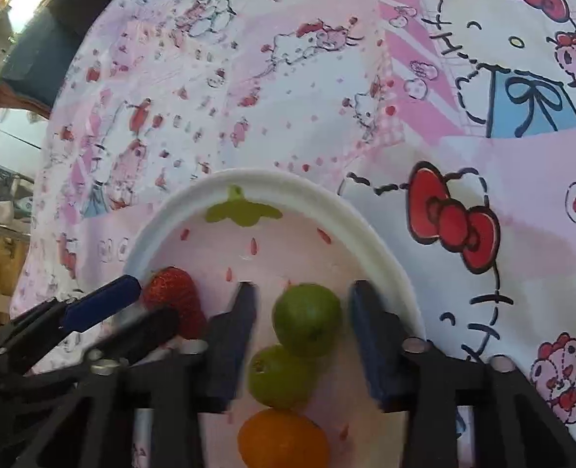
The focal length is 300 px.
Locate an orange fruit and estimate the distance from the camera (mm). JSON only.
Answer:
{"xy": [283, 448], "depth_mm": 101}

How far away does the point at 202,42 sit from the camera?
0.756 feet

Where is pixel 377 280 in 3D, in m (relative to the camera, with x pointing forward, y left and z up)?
(0.115, -0.035, -0.019)

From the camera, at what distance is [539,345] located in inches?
3.17

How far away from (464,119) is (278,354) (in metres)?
0.128

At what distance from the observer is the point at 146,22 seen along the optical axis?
29.1cm

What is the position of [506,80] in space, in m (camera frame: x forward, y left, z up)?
(0.096, -0.099, 0.068)

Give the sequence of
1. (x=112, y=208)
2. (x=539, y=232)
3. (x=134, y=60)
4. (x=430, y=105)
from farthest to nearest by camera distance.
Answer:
(x=134, y=60)
(x=112, y=208)
(x=430, y=105)
(x=539, y=232)

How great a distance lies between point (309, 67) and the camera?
0.161 m

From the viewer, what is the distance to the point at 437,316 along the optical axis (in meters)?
0.107

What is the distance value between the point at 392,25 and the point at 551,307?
0.541ft

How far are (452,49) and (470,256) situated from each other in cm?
10.3

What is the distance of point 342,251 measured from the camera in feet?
0.423

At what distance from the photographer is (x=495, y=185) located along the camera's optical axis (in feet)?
0.304

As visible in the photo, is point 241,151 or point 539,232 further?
point 241,151

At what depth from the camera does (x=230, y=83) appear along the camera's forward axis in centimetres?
19.3

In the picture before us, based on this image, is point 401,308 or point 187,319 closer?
point 401,308

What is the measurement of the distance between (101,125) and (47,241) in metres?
0.154
